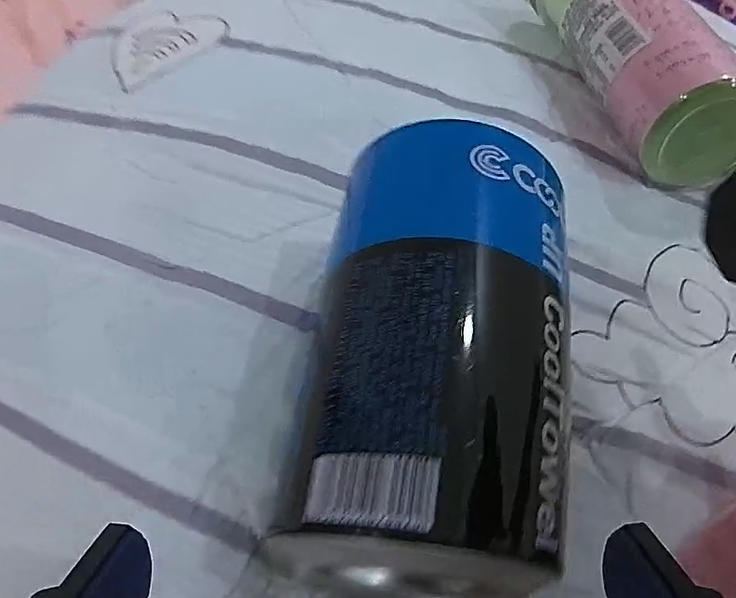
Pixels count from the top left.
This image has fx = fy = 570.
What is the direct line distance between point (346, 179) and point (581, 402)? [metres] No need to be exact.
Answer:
0.11 meters
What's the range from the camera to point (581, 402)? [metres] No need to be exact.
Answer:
0.16 meters
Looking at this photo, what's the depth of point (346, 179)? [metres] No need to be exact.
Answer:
0.21 meters
